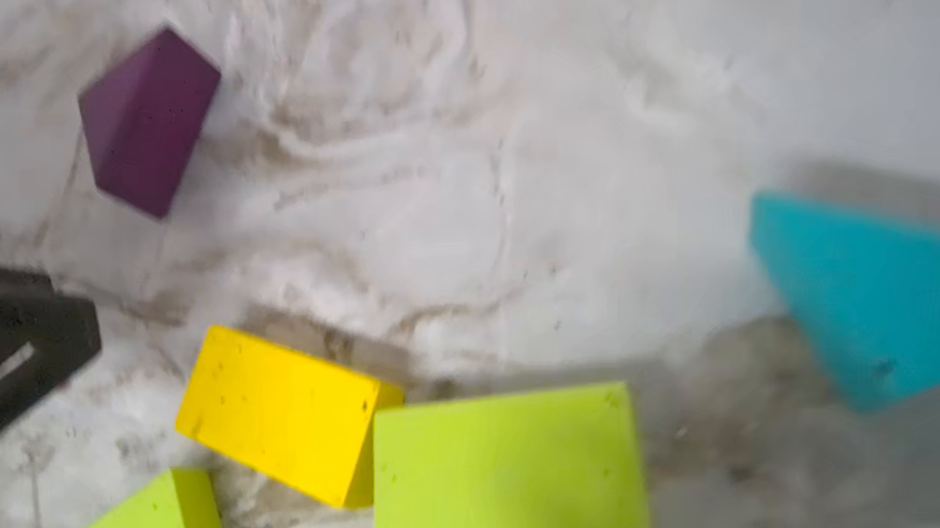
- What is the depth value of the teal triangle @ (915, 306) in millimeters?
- about 104 millimeters
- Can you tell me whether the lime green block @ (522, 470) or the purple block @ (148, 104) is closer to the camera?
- the lime green block
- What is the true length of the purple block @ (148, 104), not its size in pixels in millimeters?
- about 56 millimeters
